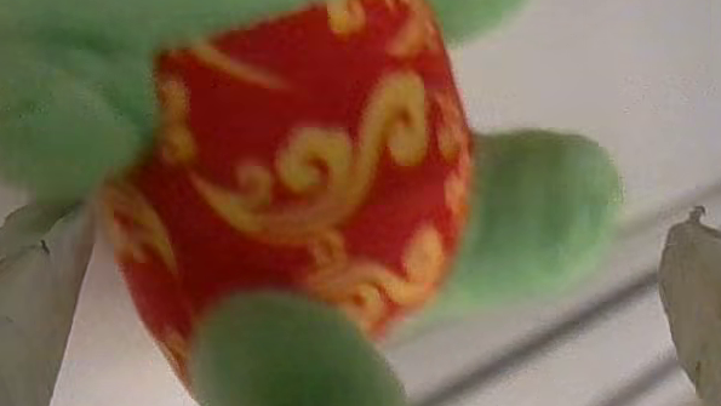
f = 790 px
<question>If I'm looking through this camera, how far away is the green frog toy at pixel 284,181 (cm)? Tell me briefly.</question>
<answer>It's about 14.6 cm away.</answer>
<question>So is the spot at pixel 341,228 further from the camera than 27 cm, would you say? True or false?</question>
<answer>False</answer>
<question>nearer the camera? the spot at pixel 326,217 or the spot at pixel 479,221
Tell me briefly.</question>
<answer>Going with the spot at pixel 326,217.</answer>
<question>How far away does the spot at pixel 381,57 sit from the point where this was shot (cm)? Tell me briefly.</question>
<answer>Estimated at 15.2 cm.</answer>
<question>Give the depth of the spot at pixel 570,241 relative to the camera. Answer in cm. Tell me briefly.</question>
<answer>Estimated at 17.5 cm.</answer>
